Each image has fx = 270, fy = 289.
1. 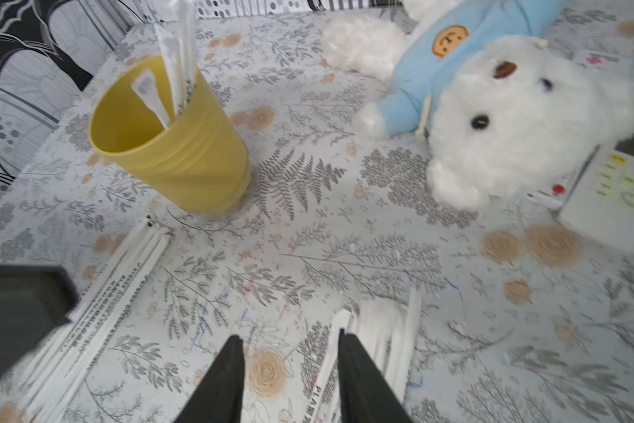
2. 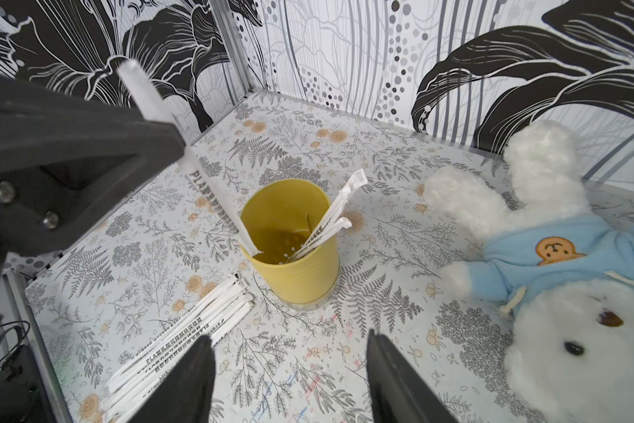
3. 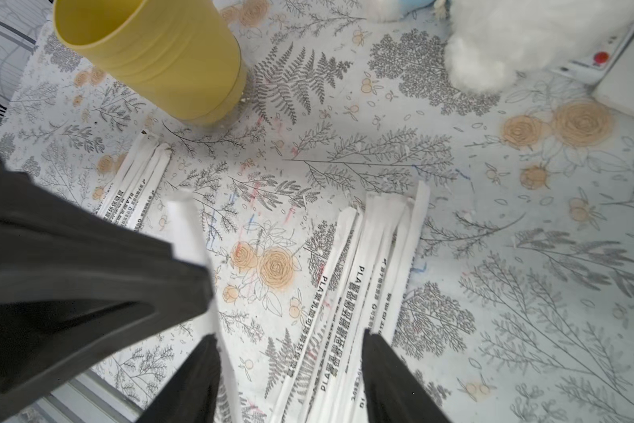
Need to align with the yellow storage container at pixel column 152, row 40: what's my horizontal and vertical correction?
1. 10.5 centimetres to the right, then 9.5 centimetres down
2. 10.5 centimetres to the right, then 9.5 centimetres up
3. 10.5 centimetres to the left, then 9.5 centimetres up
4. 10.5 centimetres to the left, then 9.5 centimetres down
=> 3
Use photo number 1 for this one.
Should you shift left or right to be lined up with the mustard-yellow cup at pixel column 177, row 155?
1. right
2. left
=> 2
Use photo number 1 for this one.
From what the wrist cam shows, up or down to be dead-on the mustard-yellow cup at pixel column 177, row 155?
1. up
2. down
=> 1
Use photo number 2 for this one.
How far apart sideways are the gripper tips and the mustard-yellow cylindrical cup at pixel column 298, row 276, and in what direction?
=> 0.6 centimetres to the right
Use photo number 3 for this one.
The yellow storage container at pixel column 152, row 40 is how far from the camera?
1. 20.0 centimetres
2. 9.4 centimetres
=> 1
